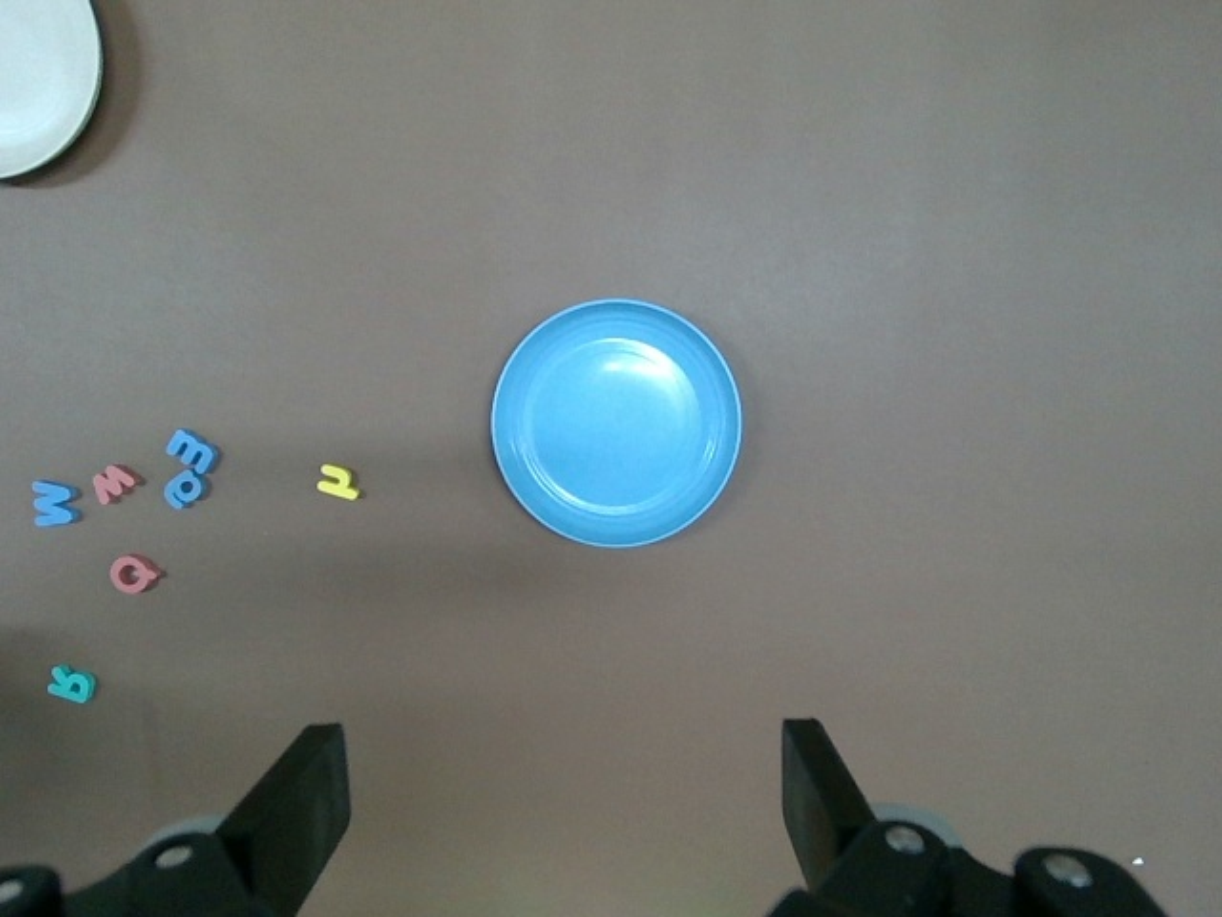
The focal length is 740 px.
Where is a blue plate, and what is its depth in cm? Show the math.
Location: (615, 423)
Endpoints: (489, 423), (743, 423)
Apparent size = 743 − 489 = 254 px
Physical size ≈ 20.1 cm
Depth = focal length × physical size ÷ apparent size = 740 × 20.1 ÷ 254 = 58.6 cm
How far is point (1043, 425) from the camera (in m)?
0.608
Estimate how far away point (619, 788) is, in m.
0.659
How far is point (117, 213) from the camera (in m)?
0.591
